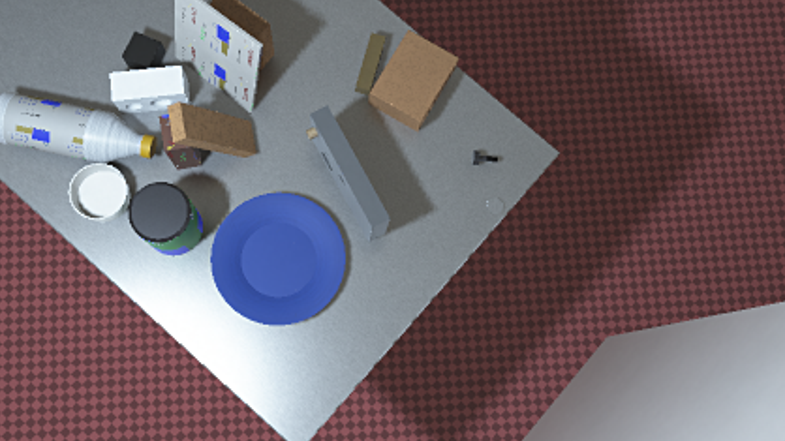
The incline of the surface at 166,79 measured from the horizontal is 0 deg.
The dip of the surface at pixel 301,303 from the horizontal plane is 20 deg.
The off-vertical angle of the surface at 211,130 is 32 deg.
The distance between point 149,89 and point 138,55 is 58 mm.
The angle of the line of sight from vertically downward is 12 deg.
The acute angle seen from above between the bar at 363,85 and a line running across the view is 75 deg.
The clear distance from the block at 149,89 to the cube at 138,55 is 9 mm.
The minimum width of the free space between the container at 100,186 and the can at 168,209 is 28 mm.
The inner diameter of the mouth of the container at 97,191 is 70 mm.
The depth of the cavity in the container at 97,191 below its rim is 28 mm.
